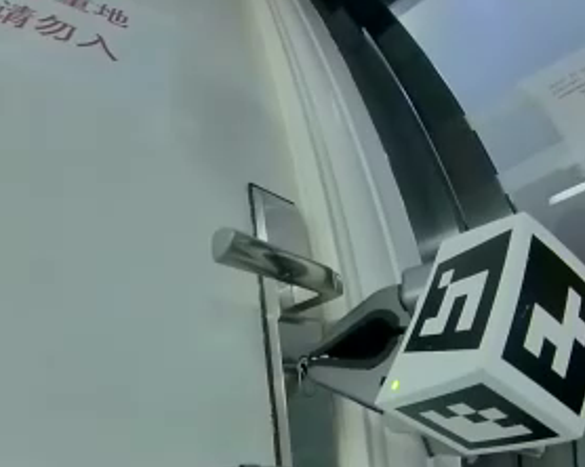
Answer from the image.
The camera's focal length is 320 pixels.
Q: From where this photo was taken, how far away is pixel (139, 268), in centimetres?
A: About 20.3 centimetres from the camera.
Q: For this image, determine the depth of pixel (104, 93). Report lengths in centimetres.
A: 25.4 centimetres.
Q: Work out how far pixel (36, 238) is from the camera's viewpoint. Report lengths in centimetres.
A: That's 15.9 centimetres.
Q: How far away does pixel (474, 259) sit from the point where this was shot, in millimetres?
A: The camera is 128 millimetres from pixel (474, 259).
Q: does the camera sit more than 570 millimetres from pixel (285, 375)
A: no
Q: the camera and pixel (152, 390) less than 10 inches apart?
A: yes
